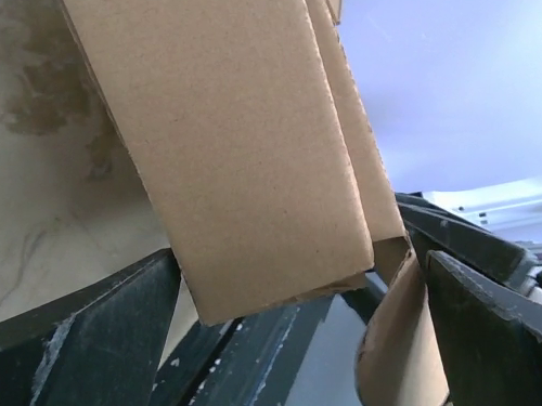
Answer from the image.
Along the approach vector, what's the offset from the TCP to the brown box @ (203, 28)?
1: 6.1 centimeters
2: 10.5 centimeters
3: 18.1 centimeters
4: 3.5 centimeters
4: 3.5 centimeters
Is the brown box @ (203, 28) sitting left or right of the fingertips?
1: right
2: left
2: left
